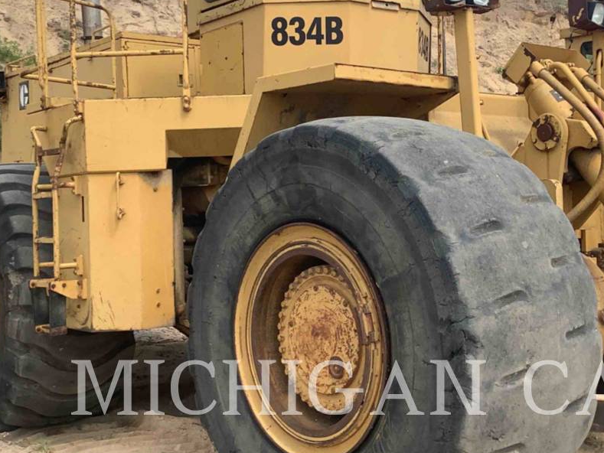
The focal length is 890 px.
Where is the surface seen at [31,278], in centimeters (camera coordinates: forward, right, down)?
(482, -143, 27)

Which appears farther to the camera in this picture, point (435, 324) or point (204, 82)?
point (204, 82)

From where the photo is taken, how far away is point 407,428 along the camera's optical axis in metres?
2.68

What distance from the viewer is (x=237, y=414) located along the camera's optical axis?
3.35 meters

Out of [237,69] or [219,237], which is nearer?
[219,237]

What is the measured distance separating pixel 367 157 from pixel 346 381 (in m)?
0.78

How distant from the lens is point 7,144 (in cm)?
781

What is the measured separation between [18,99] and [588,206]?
17.9 feet

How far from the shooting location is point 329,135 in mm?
2982

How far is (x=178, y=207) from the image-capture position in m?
4.54

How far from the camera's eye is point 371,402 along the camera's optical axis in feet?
9.42

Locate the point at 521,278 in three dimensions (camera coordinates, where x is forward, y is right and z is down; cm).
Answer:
(260, 64, 15)

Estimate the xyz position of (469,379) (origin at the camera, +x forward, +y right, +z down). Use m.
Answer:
(2.50, 0.47, 0.43)

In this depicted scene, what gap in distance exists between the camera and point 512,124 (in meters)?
4.44

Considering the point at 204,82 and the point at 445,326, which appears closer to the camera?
the point at 445,326

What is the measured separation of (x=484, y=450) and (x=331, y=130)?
1132mm

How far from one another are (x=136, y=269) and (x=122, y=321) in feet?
0.83

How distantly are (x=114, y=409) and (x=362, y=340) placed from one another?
111 inches

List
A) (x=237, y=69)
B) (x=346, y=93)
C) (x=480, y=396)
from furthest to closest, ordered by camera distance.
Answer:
(x=237, y=69), (x=346, y=93), (x=480, y=396)

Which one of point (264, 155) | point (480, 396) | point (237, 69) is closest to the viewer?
point (480, 396)

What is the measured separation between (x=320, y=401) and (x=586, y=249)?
4.37 feet

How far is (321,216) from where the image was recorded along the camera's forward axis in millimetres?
3039

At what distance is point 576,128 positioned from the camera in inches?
136
